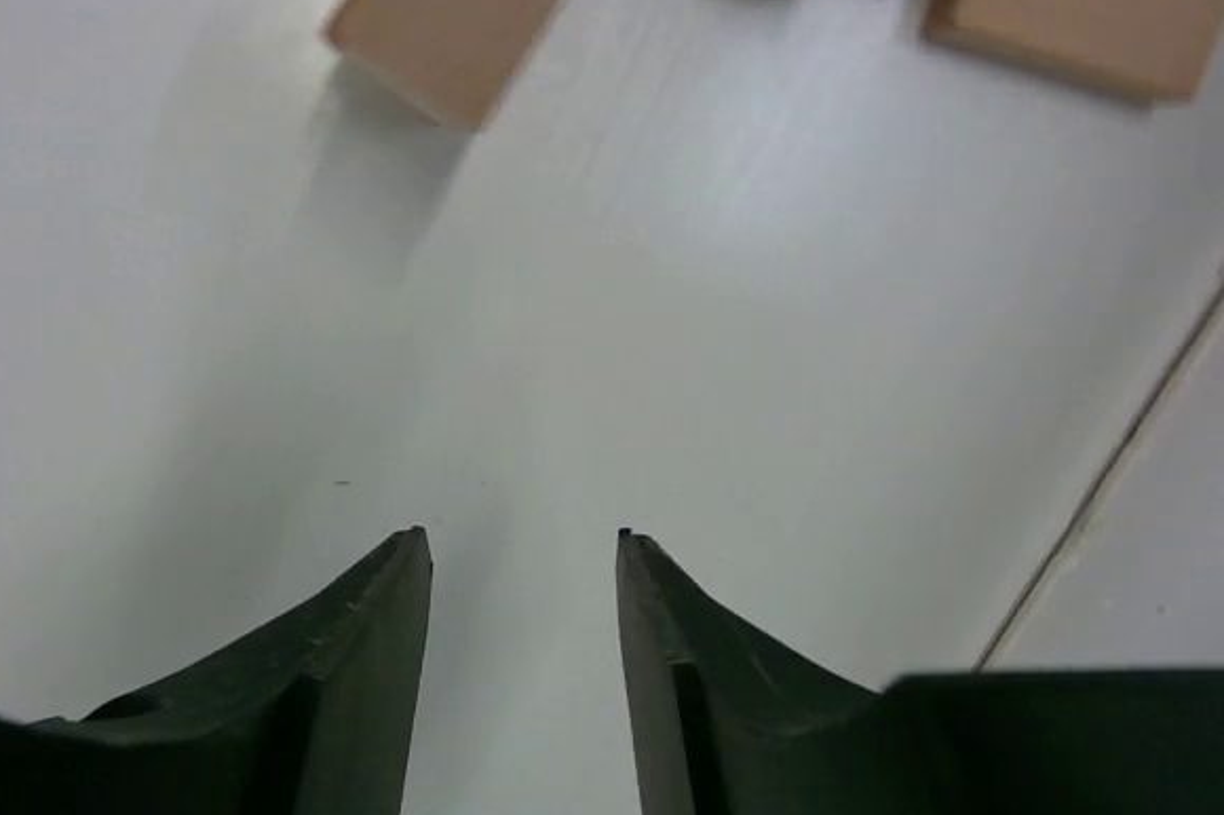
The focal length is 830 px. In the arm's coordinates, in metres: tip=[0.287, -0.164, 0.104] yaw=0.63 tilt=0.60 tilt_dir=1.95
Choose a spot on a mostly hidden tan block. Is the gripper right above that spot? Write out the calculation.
Mostly hidden tan block: at (1089, 15)
Going straight down, the gripper lands at: (474, 414)
Error right in the picture ≈ 0.178 m
Error up in the picture ≈ 0.110 m
Picture right, in the arm's axes = (cos(yaw), sin(yaw)) = (cos(0.63), sin(0.63)) = (0.808, 0.589)
Picture up, in the arm's axes = (-sin(yaw), cos(yaw)) = (-0.589, 0.808)
Move = error right × picture right + error up × picture up = 0.178 × (0.808, 0.589) + 0.110 × (-0.589, 0.808) = (0.079, 0.194) m
New position = tip + move = (0.287, -0.164) + (0.079, 0.194) = (0.366, 0.030) m
Distance to move = √(0.079² + 0.194²) = 0.209 m
Lined up (within 0.02 m)? 0.209 ≥ 0.02, so no
